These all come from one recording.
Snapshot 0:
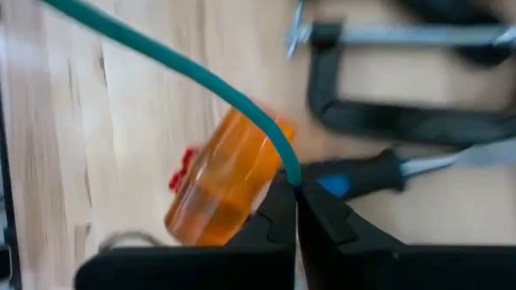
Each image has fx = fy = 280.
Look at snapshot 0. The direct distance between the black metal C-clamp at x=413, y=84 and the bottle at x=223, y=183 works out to 14.9 cm.
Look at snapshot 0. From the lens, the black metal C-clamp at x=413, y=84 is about 19.5 cm away.
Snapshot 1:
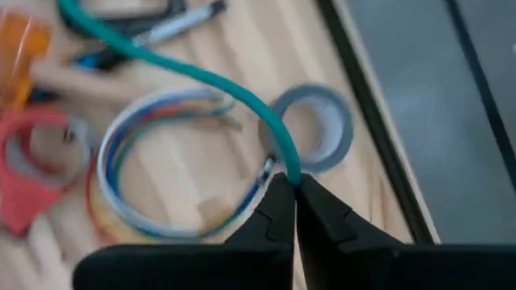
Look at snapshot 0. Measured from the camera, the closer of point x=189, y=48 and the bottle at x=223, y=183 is the bottle at x=223, y=183.
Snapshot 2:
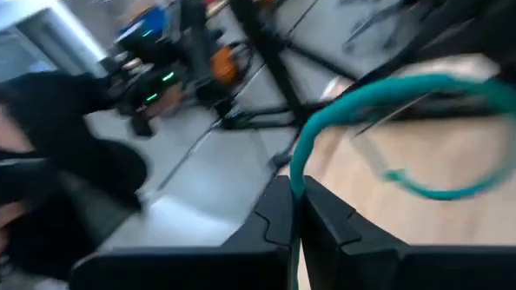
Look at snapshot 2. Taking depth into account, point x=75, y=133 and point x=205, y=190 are 151.2 cm apart.
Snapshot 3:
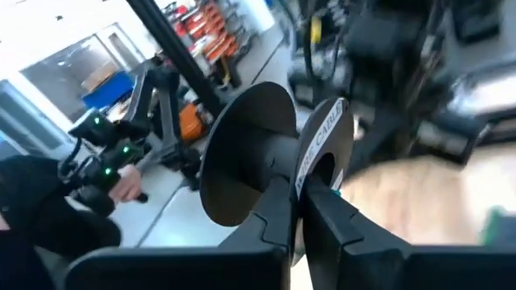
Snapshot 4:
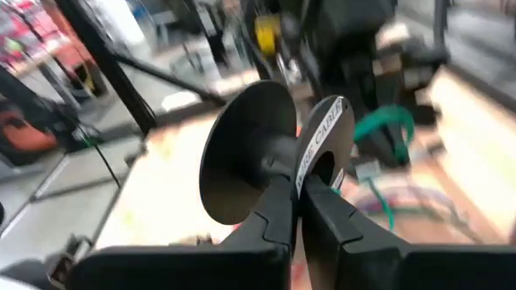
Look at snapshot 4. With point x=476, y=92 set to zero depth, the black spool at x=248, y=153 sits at -37.9 cm.
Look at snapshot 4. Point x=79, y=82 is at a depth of 373.2 cm.
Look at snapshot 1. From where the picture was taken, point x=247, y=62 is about 39.3 cm away.
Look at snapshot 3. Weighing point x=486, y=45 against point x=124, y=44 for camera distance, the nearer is point x=486, y=45.
